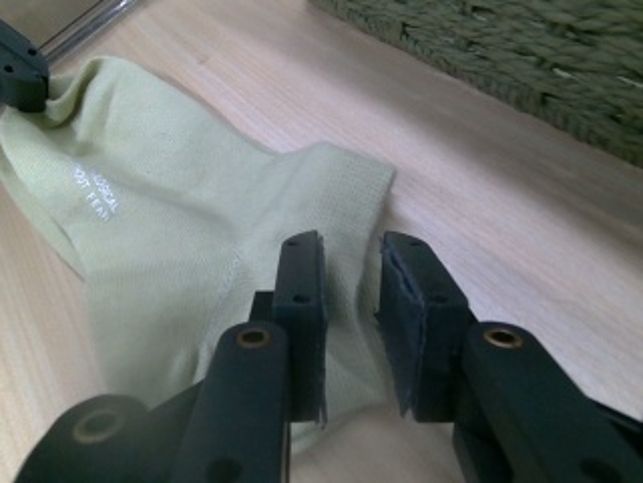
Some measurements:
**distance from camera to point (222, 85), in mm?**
183

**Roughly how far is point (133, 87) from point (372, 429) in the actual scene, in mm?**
157

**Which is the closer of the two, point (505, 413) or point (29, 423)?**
point (505, 413)

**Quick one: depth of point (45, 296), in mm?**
157

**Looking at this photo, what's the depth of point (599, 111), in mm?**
117

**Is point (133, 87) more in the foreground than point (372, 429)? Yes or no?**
No.

